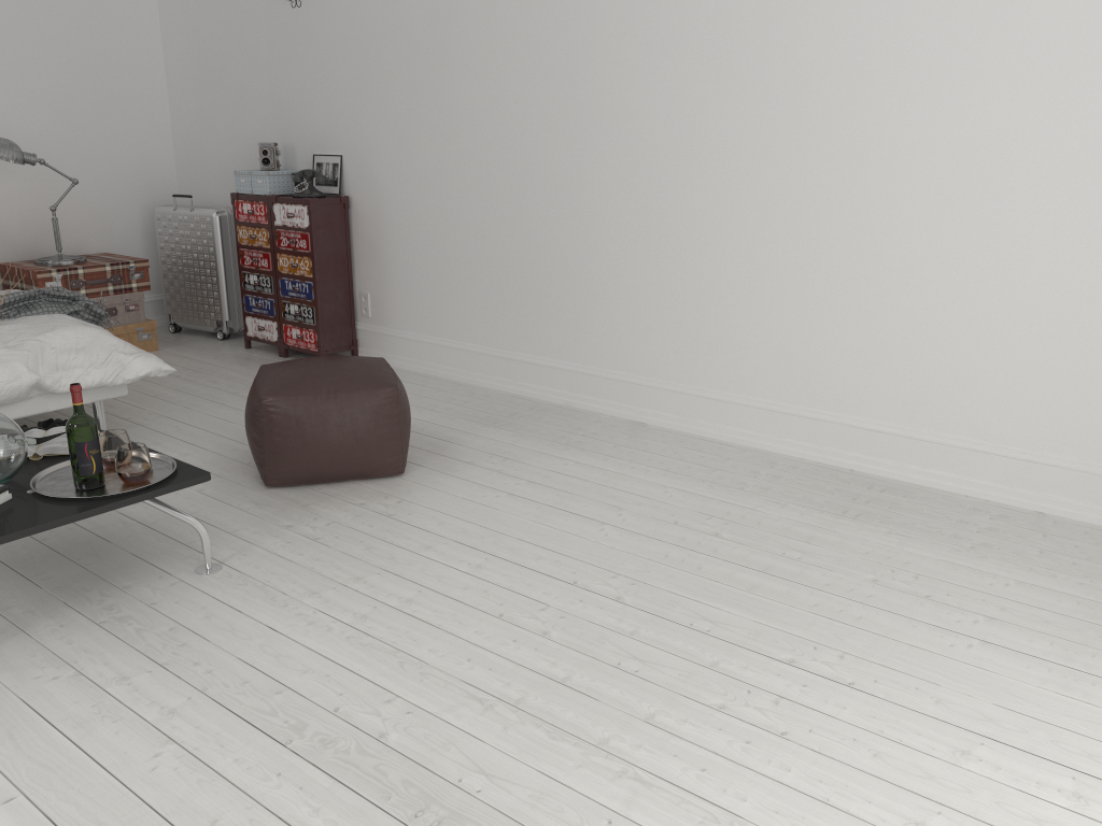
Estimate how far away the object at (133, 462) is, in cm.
276.3
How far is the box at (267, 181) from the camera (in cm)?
556.0
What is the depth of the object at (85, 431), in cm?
269.8
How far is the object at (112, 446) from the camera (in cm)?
288.9
